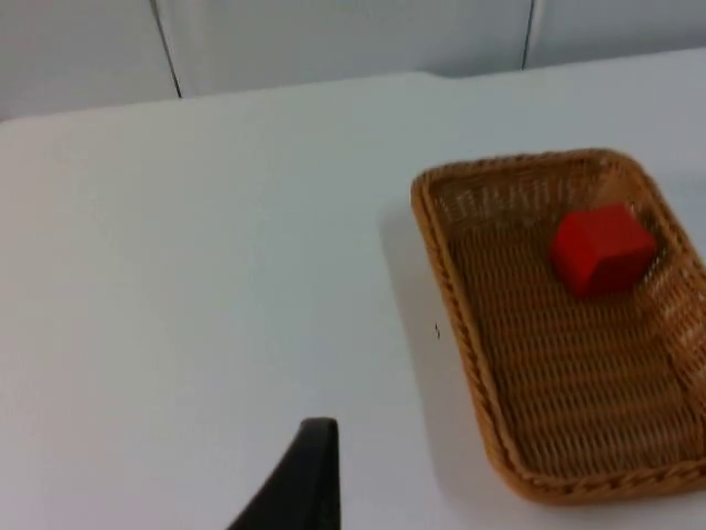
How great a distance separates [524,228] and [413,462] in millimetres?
236

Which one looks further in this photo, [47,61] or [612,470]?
[47,61]

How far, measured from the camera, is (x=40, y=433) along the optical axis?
1.561ft

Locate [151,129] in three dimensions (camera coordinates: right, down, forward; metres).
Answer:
(-0.220, -0.158, 0.727)

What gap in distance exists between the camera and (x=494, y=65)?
0.798 metres

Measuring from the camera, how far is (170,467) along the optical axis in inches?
17.85

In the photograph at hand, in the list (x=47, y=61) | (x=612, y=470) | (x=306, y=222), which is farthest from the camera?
(x=47, y=61)

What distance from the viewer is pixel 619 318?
509 mm

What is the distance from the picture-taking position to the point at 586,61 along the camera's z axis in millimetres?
817

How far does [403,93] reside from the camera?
29.74 inches

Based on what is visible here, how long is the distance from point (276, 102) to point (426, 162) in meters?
0.198

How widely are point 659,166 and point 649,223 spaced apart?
0.155 metres

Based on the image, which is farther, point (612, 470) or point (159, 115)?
point (159, 115)

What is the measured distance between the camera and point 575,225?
1.649 ft

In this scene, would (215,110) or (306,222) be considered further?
(215,110)

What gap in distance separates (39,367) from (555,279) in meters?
0.403

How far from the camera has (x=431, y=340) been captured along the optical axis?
0.516m

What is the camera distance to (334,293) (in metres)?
0.554

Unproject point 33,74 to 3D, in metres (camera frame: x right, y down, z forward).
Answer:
(-0.339, -0.212, 0.715)

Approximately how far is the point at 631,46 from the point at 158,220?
23.06 inches

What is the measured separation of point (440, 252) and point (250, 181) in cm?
24.8

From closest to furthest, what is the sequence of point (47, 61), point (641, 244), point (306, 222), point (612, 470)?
point (612, 470), point (641, 244), point (306, 222), point (47, 61)

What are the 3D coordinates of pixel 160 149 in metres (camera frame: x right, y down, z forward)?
(-0.203, -0.132, 0.701)
